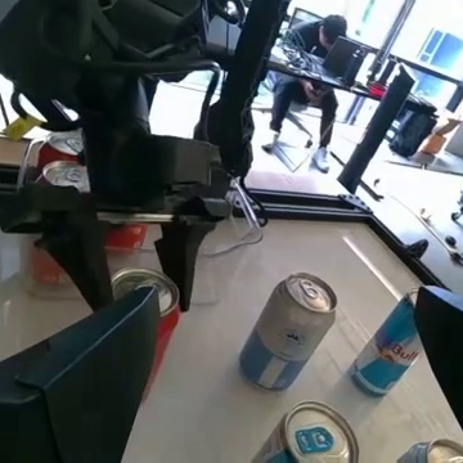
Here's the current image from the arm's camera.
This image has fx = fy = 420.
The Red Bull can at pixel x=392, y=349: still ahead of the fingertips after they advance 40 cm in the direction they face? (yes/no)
No.
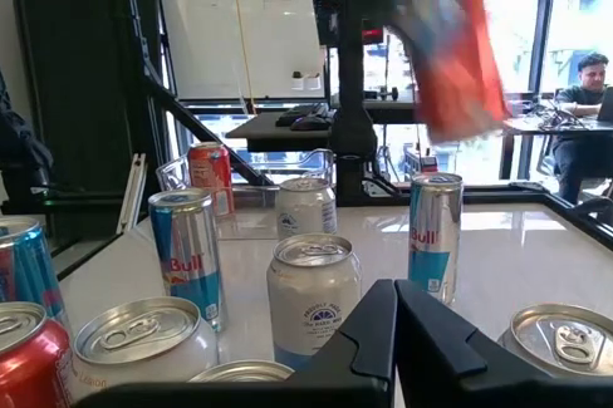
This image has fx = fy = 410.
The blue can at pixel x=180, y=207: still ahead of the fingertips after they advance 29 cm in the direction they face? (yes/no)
No.
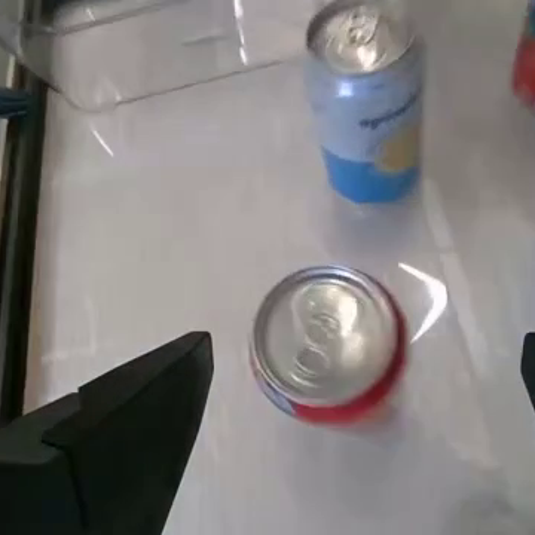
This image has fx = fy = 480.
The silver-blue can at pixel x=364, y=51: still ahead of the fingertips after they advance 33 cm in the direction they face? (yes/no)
No.
